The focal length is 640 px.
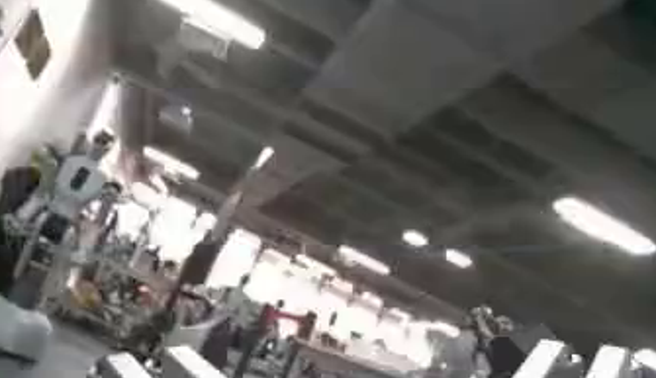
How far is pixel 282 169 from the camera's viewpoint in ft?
29.819

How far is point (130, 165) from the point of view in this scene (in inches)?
336.35

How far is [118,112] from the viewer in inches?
341.88

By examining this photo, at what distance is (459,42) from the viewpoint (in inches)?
184.11

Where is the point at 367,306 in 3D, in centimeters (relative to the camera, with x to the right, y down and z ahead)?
(51.8, 156.0, 856.3)

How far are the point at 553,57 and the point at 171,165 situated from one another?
534.5 cm

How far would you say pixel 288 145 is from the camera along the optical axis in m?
9.126

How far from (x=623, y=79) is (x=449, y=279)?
4.795 meters

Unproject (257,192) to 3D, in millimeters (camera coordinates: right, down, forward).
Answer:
(-977, 50, 8847)

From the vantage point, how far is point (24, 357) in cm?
400.0

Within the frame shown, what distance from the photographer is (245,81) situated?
8.064 meters

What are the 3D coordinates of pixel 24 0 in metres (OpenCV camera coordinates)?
(-2.231, -1.379, 4.624)

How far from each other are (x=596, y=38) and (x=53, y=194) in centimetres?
401.1

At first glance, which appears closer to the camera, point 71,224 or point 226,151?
point 71,224

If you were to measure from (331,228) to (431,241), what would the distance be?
1.559 m

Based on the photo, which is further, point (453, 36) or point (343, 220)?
point (343, 220)

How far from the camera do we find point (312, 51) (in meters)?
6.512

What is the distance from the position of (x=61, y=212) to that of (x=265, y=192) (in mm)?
4661

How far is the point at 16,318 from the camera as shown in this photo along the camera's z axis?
3932 millimetres

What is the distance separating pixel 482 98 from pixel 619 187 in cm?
155.9
